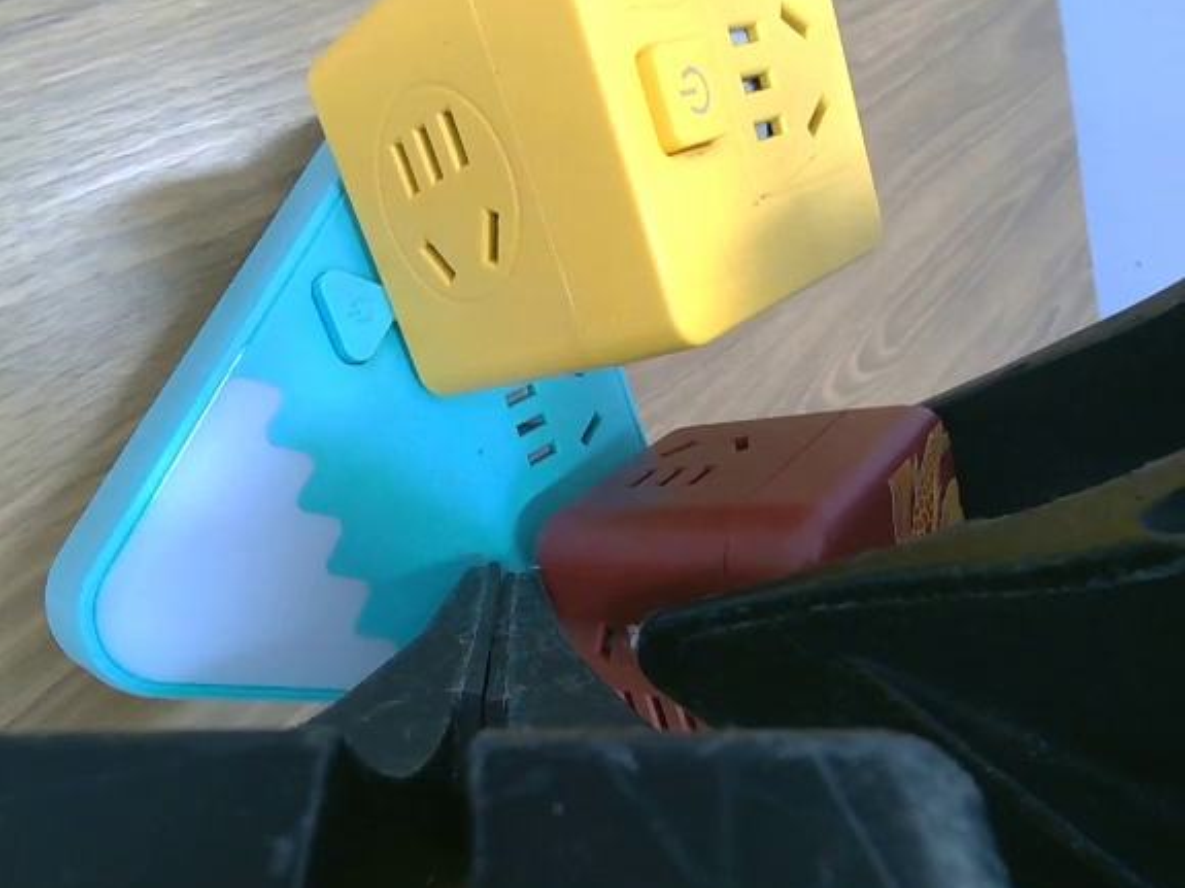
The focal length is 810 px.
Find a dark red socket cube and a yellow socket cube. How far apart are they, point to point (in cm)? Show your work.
Dark red socket cube: pixel (724, 507), depth ≈ 12.1 cm
Yellow socket cube: pixel (592, 178), depth ≈ 9.4 cm
Gap in the image plane ≈ 4.5 cm
Depth gap = 12.1 − 9.4 = 2.7 cm
Total distance = √(gap in the image plane² + depth gap²) = √(4.5² + 2.7²) = 5.2 cm
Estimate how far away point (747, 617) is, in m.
0.11
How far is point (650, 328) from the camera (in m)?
0.10
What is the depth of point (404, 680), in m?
0.09
